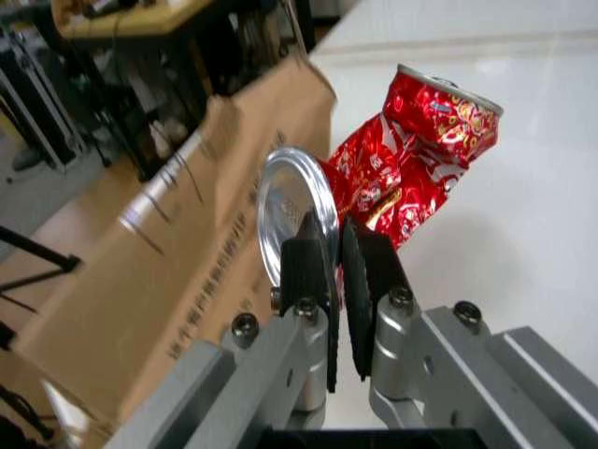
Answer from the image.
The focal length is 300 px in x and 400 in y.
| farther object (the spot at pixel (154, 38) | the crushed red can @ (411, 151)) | The spot at pixel (154, 38) |
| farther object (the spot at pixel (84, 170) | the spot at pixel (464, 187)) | The spot at pixel (84, 170) |
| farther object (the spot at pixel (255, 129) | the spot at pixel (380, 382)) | The spot at pixel (255, 129) |
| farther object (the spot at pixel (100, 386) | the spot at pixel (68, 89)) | The spot at pixel (68, 89) |
